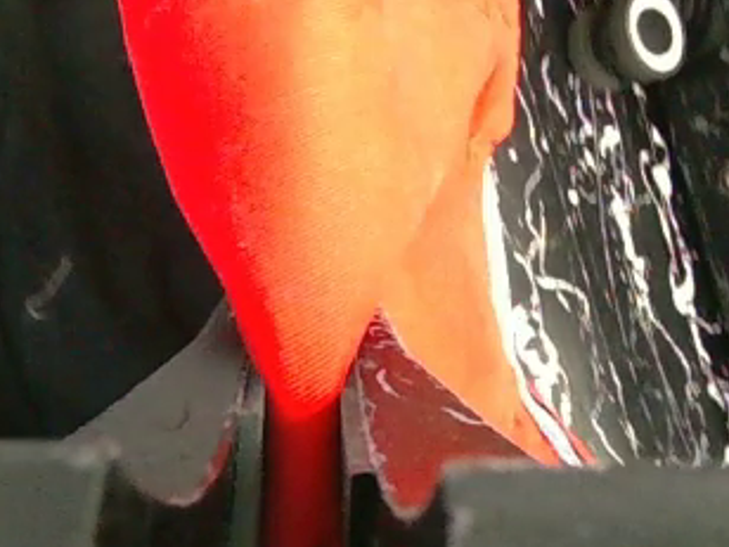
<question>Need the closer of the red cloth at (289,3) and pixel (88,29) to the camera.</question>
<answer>The red cloth at (289,3) is closer to the camera.</answer>
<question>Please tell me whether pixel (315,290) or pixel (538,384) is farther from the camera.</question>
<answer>Looks like pixel (538,384).</answer>
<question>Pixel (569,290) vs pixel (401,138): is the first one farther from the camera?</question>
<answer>Yes</answer>
